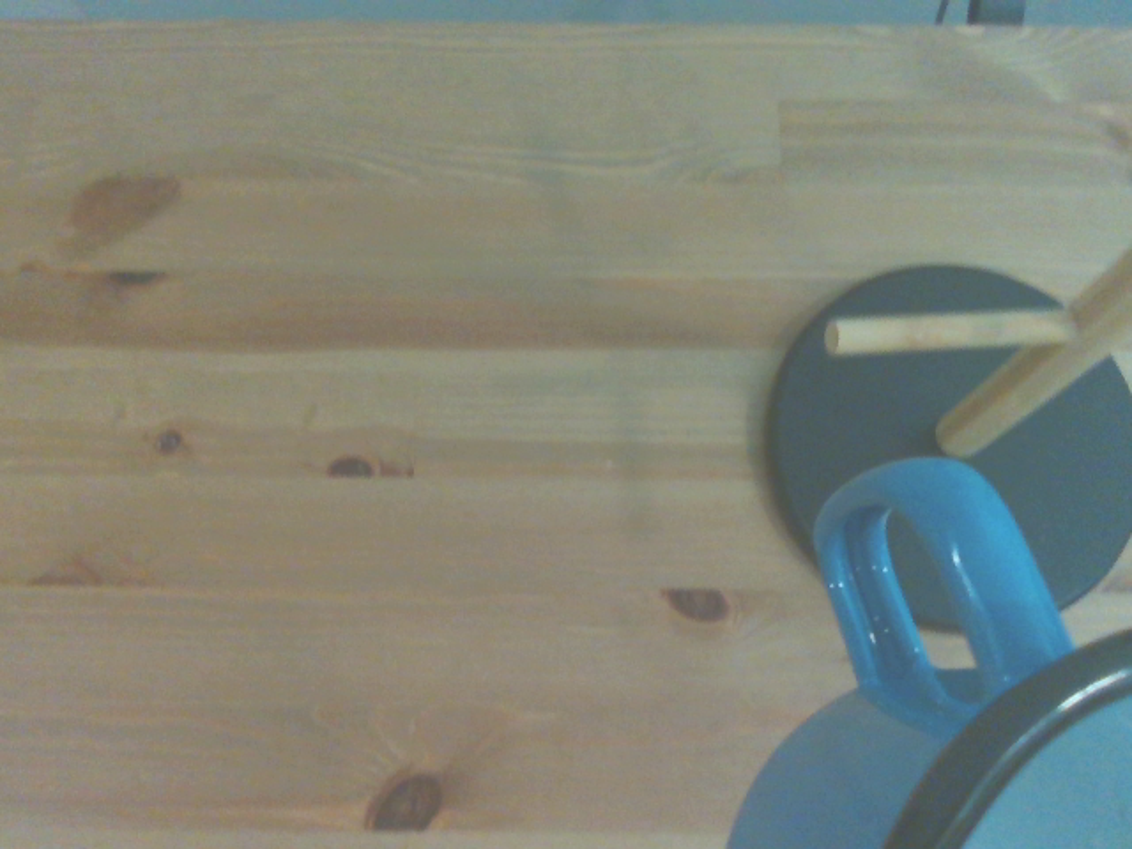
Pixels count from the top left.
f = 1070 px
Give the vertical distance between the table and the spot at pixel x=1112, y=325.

approx. 6.2 inches

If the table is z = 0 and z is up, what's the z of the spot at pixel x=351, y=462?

approx. 0.0 inches

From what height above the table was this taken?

approx. 17.6 inches

